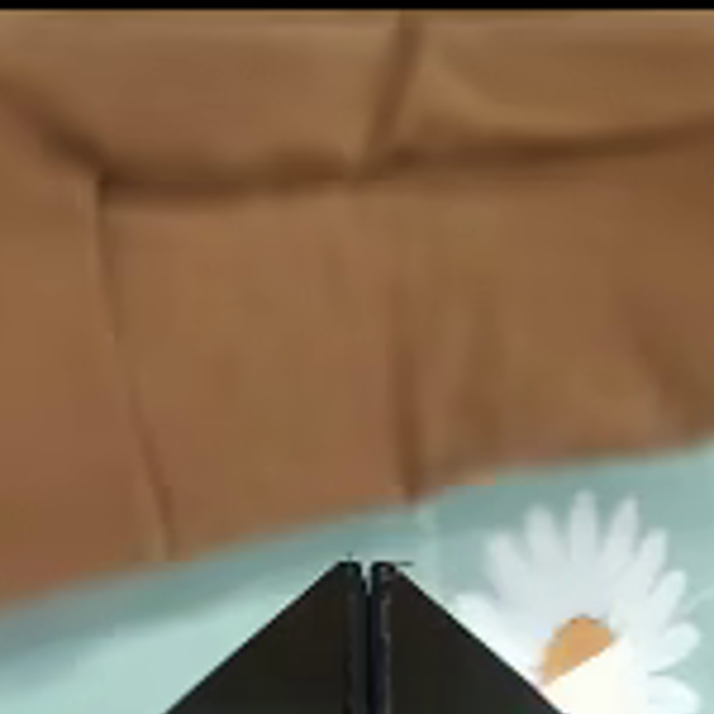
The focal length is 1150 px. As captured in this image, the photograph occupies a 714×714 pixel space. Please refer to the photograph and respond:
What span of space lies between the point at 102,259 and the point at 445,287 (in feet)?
0.36

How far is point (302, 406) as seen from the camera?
0.32 m

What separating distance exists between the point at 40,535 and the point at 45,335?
48 mm

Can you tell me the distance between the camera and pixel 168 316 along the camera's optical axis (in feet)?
0.97

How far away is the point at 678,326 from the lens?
411 millimetres

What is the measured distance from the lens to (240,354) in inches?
12.11

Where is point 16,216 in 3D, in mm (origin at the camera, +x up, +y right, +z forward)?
(33, -80, 275)

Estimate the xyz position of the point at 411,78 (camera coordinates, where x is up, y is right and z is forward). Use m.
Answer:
(0.083, 0.016, 0.348)

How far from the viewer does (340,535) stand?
1.053 feet

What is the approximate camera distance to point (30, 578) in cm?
27.0

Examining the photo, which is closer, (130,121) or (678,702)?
(130,121)

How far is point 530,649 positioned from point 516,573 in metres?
0.03

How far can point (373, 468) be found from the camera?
329mm

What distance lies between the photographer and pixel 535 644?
361mm

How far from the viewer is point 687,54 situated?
423 millimetres

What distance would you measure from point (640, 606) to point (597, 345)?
9.2 centimetres

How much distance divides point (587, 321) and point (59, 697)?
209 millimetres

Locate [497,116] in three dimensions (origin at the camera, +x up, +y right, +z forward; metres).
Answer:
(0.076, 0.045, 0.368)

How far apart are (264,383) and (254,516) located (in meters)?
0.04

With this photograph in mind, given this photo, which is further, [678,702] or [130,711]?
[678,702]

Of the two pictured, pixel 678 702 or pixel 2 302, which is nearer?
pixel 2 302
